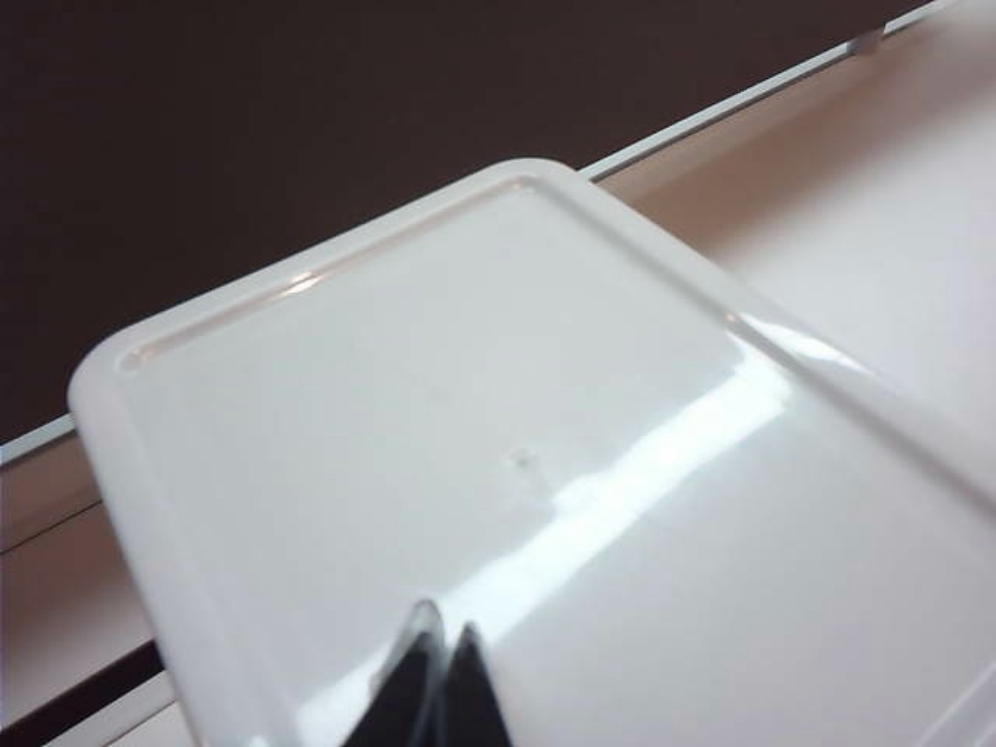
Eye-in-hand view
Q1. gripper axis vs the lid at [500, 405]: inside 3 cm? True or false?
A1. True

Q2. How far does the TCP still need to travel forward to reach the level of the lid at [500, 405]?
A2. Something like 5.0 cm.

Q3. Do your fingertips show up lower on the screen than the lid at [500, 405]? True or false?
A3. True.

